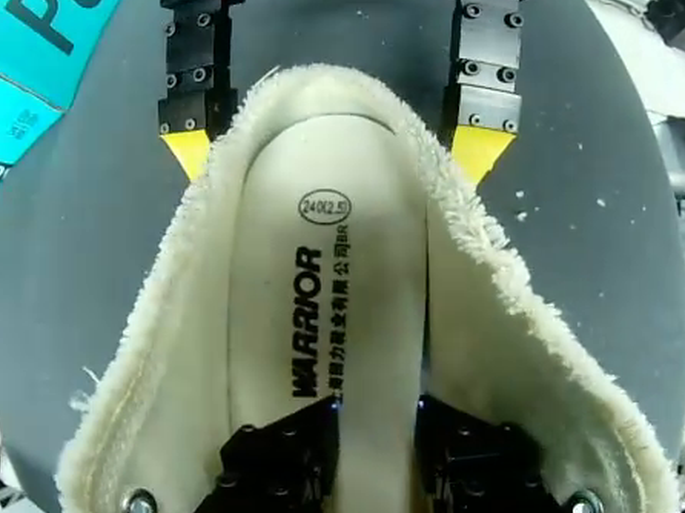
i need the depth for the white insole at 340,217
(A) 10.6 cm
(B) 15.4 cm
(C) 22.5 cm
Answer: A
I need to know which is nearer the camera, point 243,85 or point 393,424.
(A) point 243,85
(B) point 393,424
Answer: B
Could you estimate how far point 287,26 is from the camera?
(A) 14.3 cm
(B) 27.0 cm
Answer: A
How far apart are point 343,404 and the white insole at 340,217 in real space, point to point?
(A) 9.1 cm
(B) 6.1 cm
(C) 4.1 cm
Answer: B
